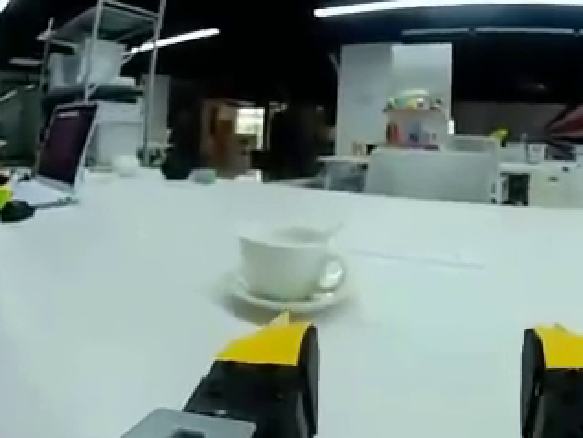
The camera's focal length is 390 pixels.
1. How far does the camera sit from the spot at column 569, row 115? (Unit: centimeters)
From the lens, the spot at column 569, row 115 is about 408.3 centimeters away.
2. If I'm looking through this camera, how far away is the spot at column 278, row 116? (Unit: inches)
From the lens, the spot at column 278, row 116 is about 224.3 inches away.
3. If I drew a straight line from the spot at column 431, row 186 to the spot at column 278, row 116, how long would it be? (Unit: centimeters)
The estimated distance from the spot at column 278, row 116 to the spot at column 431, row 186 is 471.7 centimeters.
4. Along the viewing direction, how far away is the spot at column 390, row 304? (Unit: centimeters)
The spot at column 390, row 304 is at a depth of 41.7 centimeters.
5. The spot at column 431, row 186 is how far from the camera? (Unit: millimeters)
The distance between the lens and the spot at column 431, row 186 is 1245 millimeters.
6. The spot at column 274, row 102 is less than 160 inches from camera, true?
no
